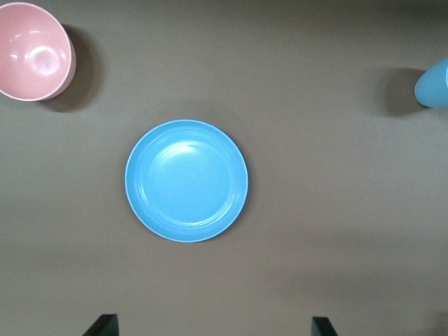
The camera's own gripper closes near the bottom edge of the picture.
| the blue plate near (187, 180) left-right relation to gripper | Left |
| TCP advance needed to reach the blue plate | 39.0 cm |
